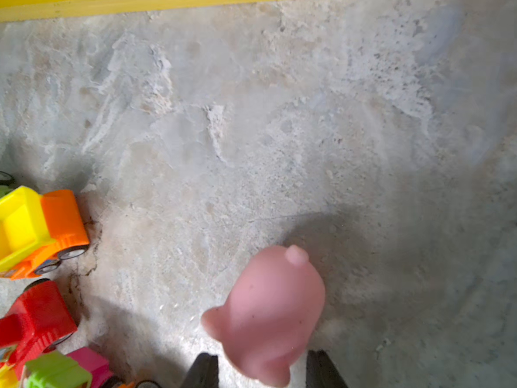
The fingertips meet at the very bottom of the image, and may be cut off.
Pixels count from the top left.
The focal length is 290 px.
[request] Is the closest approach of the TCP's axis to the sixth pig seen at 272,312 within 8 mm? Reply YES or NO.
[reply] NO.
